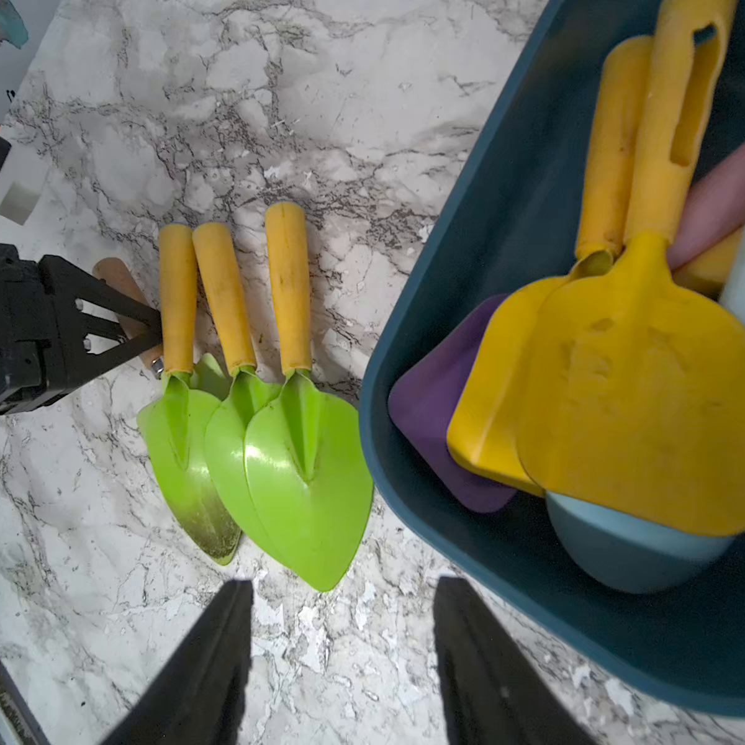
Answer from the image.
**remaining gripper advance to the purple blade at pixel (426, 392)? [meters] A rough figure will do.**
It's 0.10 m.

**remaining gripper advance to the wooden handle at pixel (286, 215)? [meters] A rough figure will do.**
It's 0.20 m.

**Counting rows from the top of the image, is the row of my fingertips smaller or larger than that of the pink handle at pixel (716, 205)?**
The row number is larger for the fingertips.

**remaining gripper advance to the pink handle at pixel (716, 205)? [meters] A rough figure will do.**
It's 0.11 m.

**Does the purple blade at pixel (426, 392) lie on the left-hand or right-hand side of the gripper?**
Right!

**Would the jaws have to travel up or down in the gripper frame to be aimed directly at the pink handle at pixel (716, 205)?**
Shift up.

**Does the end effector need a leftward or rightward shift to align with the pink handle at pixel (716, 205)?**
Right, as far as I can tell.

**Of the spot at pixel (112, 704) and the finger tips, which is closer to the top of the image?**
The finger tips are closer to the top edge than the spot at pixel (112, 704).

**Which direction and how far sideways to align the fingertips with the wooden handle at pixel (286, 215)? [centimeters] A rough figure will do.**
Just about 3 cm left.

